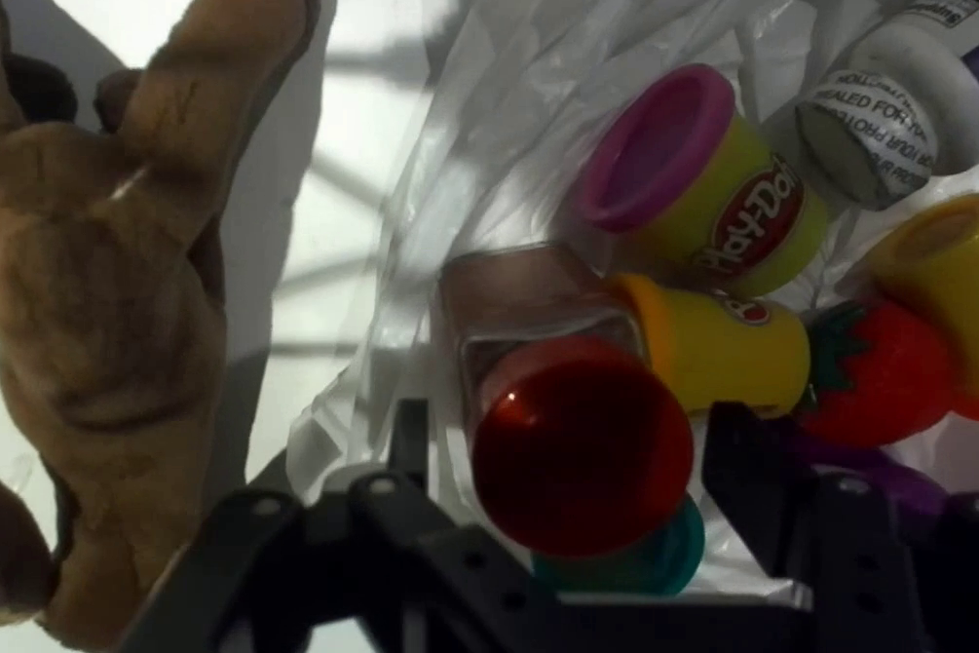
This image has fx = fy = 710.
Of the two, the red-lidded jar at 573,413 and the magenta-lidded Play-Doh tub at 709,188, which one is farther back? the magenta-lidded Play-Doh tub
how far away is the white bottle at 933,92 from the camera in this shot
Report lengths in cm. 18.1 centimetres
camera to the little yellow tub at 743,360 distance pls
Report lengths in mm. 203 millimetres
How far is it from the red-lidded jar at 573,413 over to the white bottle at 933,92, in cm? 13.1 centimetres
